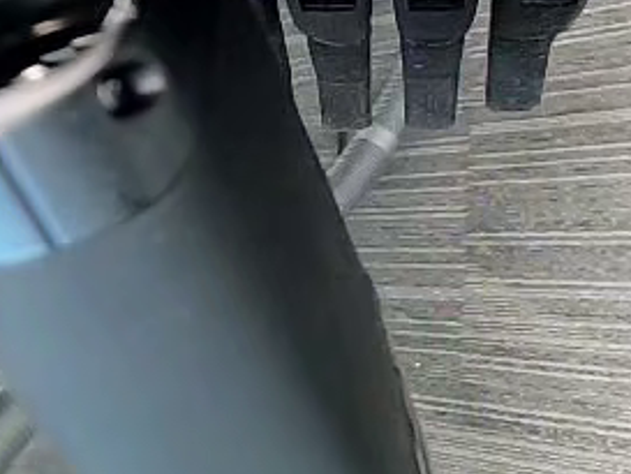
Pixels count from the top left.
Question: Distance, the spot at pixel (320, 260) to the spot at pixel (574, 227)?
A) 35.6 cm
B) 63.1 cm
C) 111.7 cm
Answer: B

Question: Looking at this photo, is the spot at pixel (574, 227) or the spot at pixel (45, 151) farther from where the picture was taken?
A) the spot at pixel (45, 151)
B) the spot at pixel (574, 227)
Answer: B

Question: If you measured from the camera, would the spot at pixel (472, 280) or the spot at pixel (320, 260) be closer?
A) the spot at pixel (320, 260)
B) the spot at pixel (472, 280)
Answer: A

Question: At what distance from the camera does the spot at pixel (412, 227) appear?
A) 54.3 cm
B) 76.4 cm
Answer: B

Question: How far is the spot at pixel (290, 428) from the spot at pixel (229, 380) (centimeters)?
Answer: 0.9 cm

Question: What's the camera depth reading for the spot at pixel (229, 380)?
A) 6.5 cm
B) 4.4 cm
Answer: A

